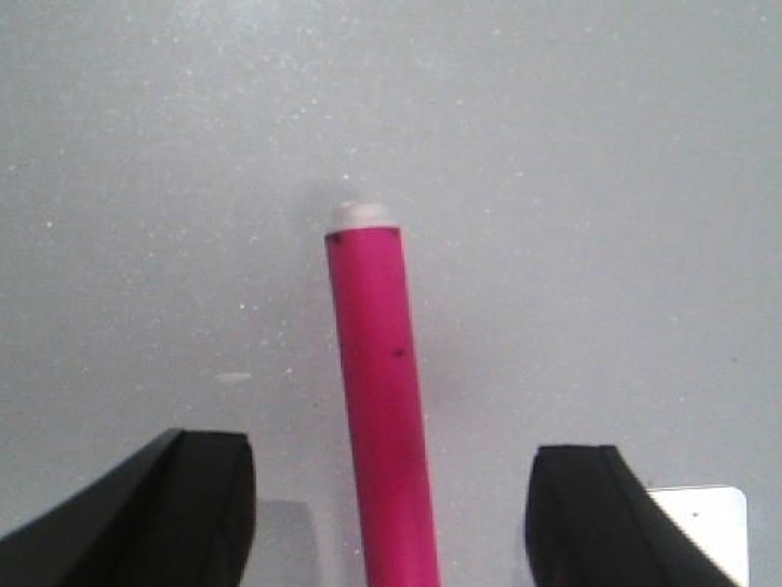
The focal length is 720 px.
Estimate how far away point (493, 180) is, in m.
0.16
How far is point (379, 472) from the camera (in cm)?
14.7
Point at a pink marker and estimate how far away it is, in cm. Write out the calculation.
Position in the image: (363, 245)
Edges: (355, 462), (426, 454)
Apparent size = sqrt((426 - 355)^2 + (462 - 454)^2) = 71 px
Real size: about 1.5 cm
Distance = focal length * real size / apparent size = 720 * 1.5 / 71 = 15.2 cm
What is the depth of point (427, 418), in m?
0.16
